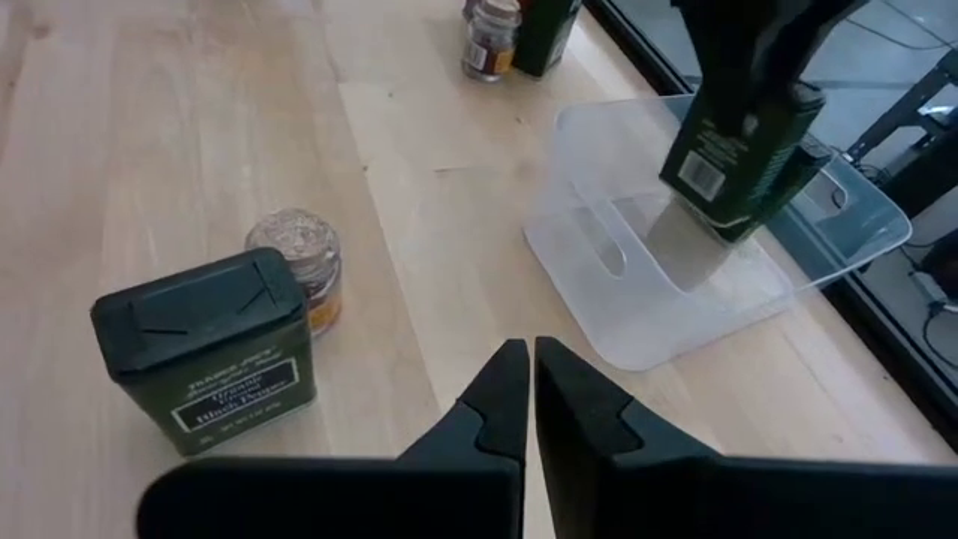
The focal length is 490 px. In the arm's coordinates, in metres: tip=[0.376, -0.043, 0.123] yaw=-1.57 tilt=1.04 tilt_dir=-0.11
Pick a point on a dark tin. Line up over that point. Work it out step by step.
Dark tin: at (737, 150)
Where the gripper would land: (451, 501)
Gap right in the image ≈ 0.146 m
Gap up in the image ≈ 0.172 m
Image right, in the arm's axes = (cos(yaw), sin(yaw)) = (cos(-1.57), sin(-1.57)) = (0.001, -1.000)
Image up, in the arm's axes = (-sin(yaw), cos(yaw)) = (1.000, 0.001)
Move = gap right · image right + gap up · image up = 0.146 · (0.001, -1.000) + 0.172 · (1.000, 0.001) = (0.172, -0.146) m
Goal = tip + move = (0.376, -0.043) + (0.172, -0.146) = (0.548, -0.189) m
Distance to move = √(0.172² + (-0.146)²) = 0.226 m
Already lined up (within 0.02 m)? 0.226 ≥ 0.02, so no
